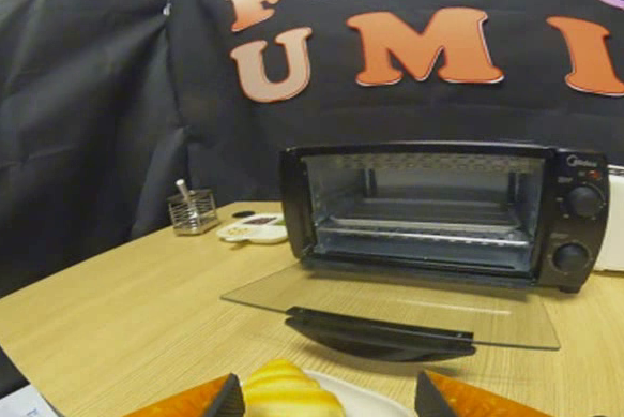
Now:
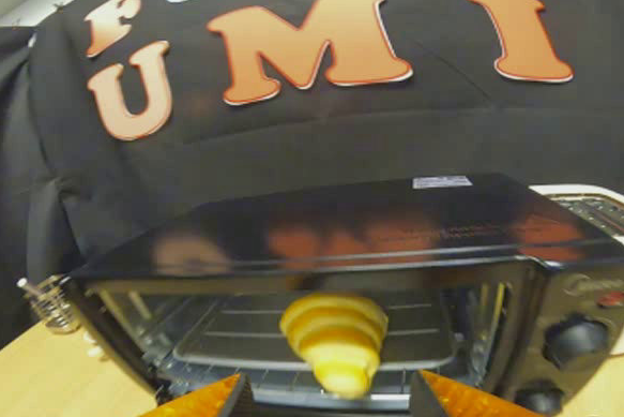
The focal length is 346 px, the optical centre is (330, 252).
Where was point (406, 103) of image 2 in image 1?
[495, 100]
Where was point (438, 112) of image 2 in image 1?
[520, 109]
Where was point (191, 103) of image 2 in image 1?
[325, 79]
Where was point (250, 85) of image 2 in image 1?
[379, 72]
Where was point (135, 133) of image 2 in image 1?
[271, 97]
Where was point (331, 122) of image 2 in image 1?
[436, 107]
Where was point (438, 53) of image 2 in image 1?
[523, 64]
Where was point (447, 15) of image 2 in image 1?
[532, 35]
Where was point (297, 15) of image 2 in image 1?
[418, 23]
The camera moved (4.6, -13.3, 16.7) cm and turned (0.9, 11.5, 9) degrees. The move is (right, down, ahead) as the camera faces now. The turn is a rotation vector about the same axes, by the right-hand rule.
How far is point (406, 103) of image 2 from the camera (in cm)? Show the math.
Match in image 1: (495, 100)
Lens distortion: too large to triangulate
Depth ~ 55.3 cm
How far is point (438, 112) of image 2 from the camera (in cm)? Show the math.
Match in image 1: (520, 109)
Lens distortion: too large to triangulate
Depth ~ 54.7 cm
